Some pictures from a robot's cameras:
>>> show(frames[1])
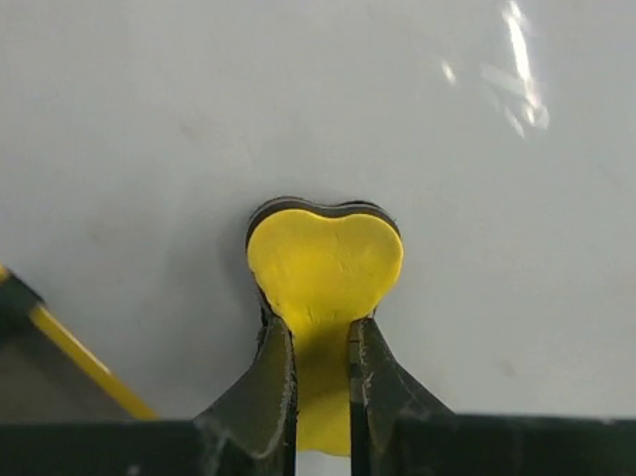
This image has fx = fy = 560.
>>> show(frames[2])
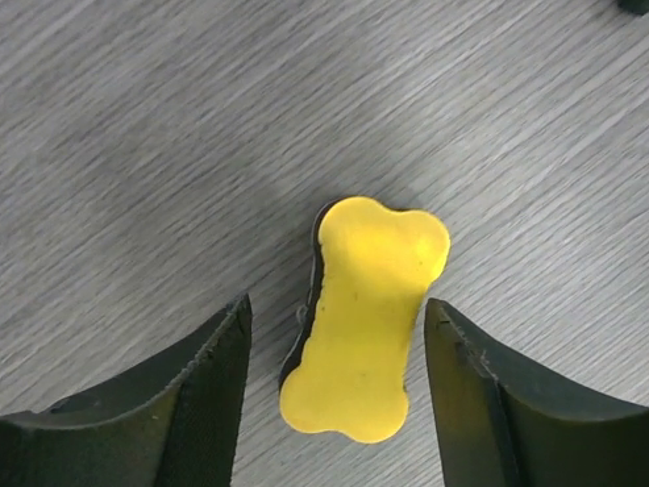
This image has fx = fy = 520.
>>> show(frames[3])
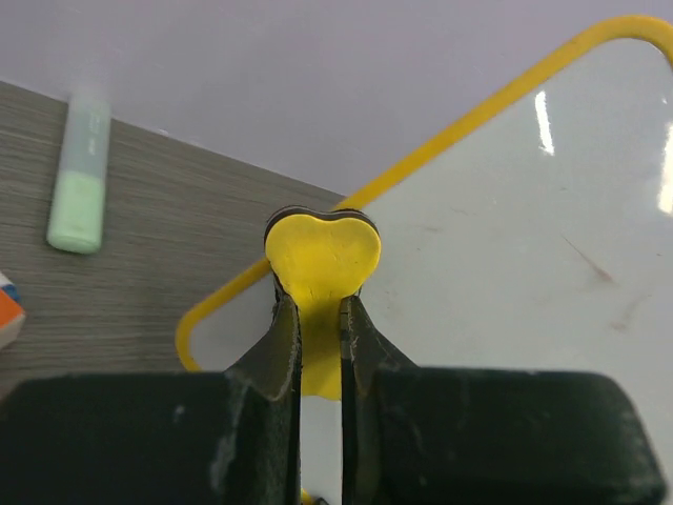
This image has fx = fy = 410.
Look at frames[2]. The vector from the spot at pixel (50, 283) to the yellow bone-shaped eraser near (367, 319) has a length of 97 mm.
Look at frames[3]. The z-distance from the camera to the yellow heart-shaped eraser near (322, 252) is 133 mm.
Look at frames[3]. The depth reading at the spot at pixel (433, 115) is 368 mm.
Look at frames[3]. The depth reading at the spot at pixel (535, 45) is 327 mm.
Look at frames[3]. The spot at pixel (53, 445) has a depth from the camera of 29 mm.
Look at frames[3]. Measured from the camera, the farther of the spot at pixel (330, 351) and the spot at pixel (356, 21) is the spot at pixel (356, 21).
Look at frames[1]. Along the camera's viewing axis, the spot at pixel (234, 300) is 168 mm out.
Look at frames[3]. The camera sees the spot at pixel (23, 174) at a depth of 220 mm.
